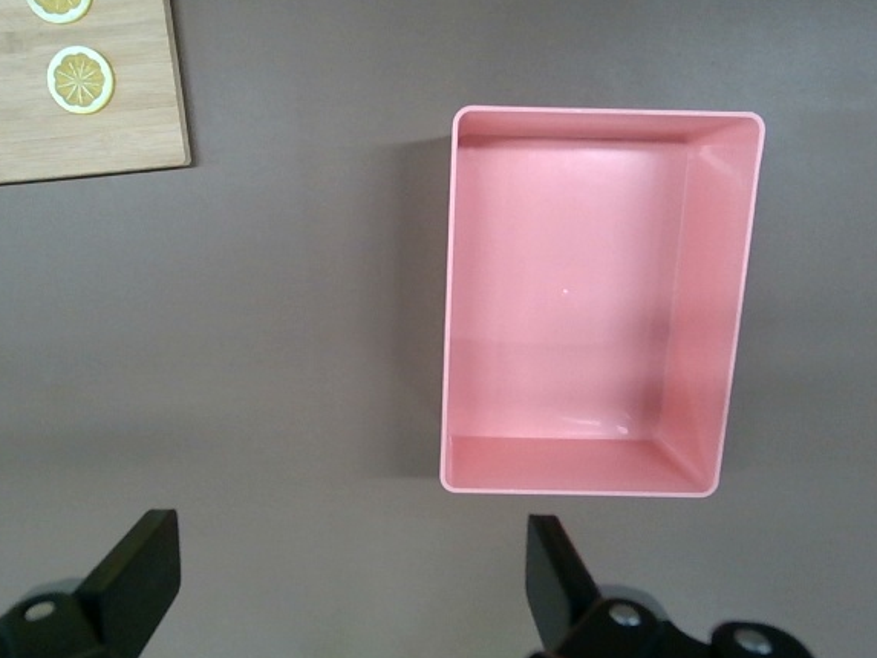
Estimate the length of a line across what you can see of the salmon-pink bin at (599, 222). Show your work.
Physical span ≈ 25.1 cm
Edge pixels: (447, 297), (741, 307)
Span in pixels = sqrt((741 - 447)^2 + (307 - 297)^2) = 294 px
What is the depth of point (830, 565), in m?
0.622
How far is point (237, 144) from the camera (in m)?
0.557
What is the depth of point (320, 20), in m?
0.535
